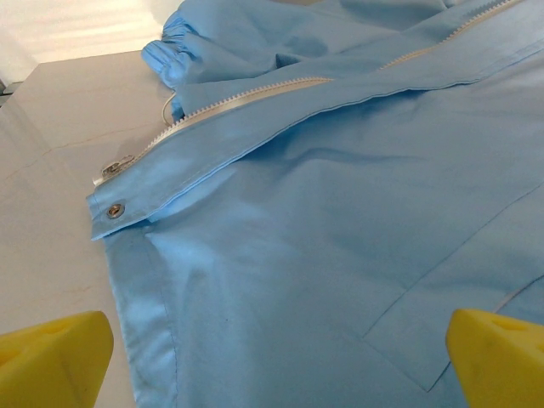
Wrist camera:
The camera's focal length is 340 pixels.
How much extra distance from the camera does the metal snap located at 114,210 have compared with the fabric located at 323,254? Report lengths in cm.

3.1

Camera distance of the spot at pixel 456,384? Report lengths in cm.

13.5

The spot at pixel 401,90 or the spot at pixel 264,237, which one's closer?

spot at pixel 264,237

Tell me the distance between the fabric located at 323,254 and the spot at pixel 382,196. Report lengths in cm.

4.9

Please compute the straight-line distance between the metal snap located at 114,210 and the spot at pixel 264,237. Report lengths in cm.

10.0

